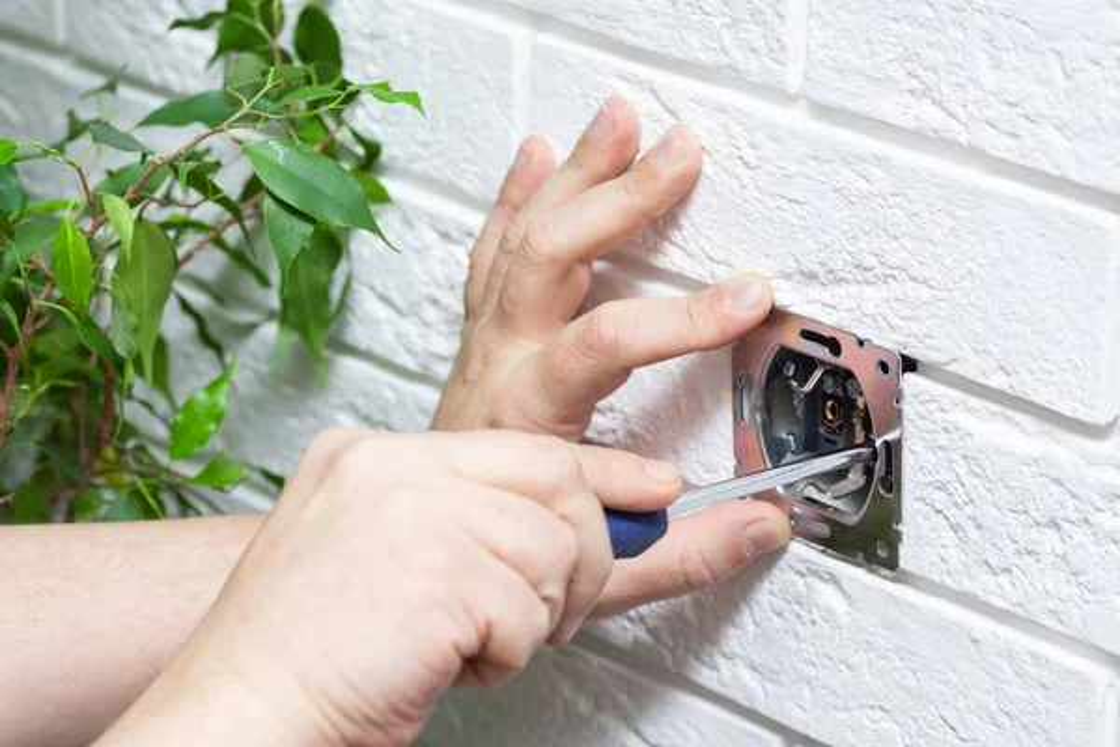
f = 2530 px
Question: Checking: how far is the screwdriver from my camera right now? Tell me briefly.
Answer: 707 millimetres, roughly.

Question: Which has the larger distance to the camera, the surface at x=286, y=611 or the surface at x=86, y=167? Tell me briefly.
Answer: It would be the surface at x=86, y=167.

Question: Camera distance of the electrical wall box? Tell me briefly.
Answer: The camera is 760 millimetres from the electrical wall box.

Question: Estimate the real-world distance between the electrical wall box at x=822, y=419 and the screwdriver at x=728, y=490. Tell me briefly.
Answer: Best guess: 64 millimetres.

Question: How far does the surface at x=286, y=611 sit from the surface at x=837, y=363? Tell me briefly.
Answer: About 196 millimetres, straight-line.

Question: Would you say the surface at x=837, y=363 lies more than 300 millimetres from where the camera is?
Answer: Yes

